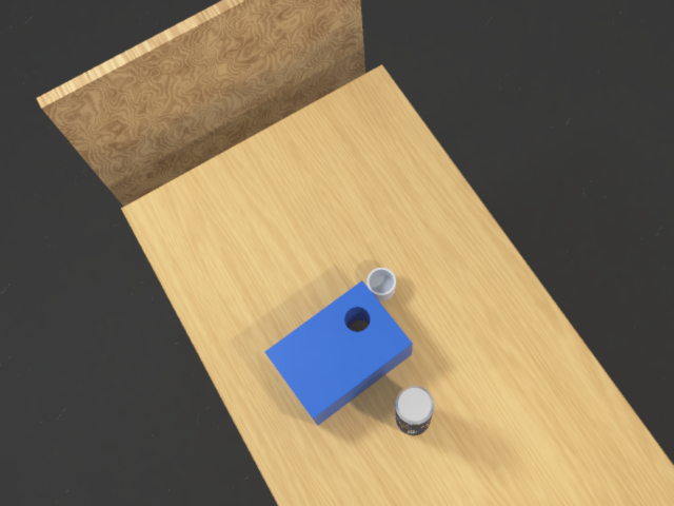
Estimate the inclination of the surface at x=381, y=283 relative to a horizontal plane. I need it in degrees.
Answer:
1
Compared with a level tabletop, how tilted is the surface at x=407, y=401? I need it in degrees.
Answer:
0
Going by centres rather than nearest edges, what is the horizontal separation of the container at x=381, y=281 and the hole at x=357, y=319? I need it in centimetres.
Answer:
8.0
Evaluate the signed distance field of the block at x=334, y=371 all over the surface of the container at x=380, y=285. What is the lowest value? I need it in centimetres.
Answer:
0.6
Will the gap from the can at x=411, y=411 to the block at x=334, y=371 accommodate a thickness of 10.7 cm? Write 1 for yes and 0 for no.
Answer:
0
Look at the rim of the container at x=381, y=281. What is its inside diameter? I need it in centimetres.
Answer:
3.9
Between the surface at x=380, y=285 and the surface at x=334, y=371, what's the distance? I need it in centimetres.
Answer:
18.1
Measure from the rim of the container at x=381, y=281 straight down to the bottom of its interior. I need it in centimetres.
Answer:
3.0
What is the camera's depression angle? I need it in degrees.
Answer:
70
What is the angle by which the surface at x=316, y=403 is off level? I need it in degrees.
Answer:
0
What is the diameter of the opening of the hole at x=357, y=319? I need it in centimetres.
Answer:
3.9
